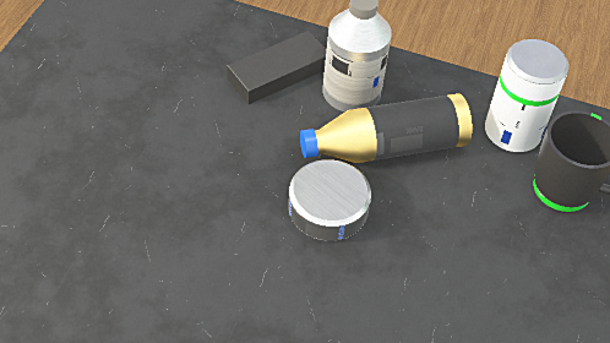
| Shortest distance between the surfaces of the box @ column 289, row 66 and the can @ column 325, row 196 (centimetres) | 12.7 centimetres |
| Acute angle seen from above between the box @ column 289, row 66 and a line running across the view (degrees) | 34° |
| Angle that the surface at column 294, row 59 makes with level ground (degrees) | 0° |
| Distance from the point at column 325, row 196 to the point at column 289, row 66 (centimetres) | 19.7 centimetres |
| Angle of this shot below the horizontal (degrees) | 53° |
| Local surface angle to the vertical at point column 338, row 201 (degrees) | 90° |
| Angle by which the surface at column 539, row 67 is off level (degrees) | 0° |
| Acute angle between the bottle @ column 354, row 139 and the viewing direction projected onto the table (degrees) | 72° |
